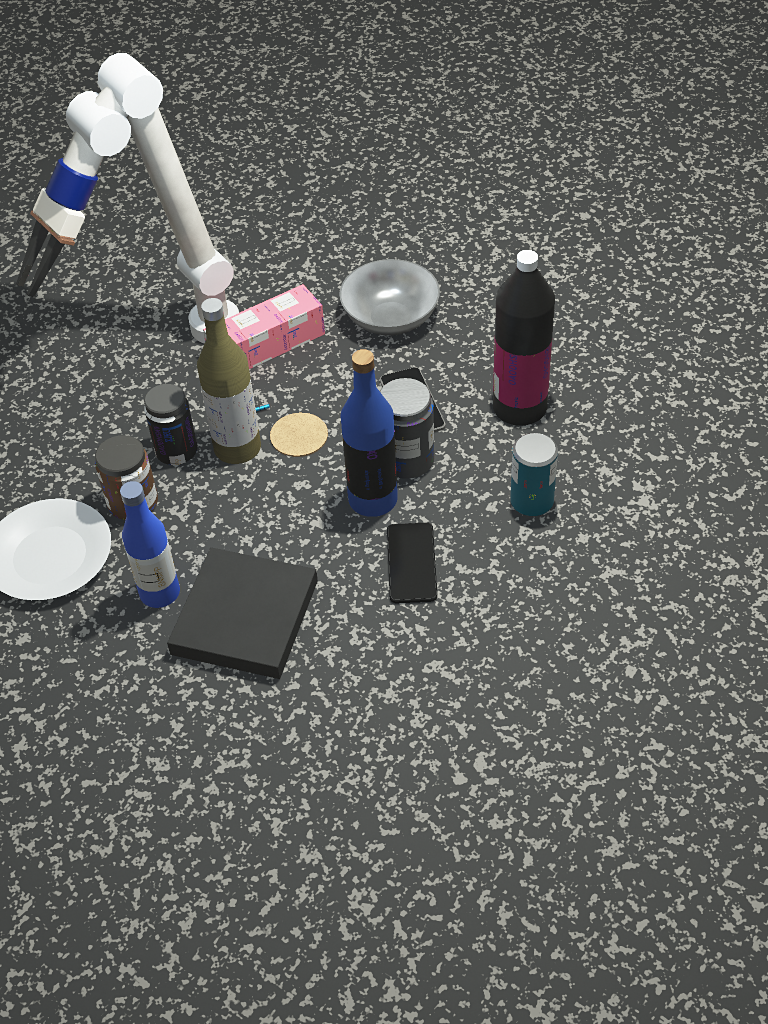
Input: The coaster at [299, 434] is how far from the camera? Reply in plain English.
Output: The z-distance from the camera to the coaster at [299, 434] is 2.24 metres.
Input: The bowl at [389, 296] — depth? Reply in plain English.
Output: In camera coordinates, the bowl at [389, 296] has a depth of 2.44 metres.
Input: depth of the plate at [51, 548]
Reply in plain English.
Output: The camera sees the plate at [51, 548] at a depth of 2.12 metres.
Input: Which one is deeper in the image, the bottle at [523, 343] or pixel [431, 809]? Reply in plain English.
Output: Ranking pixel [431, 809] and the bottle at [523, 343] by depth, the farther comes out as the bottle at [523, 343].
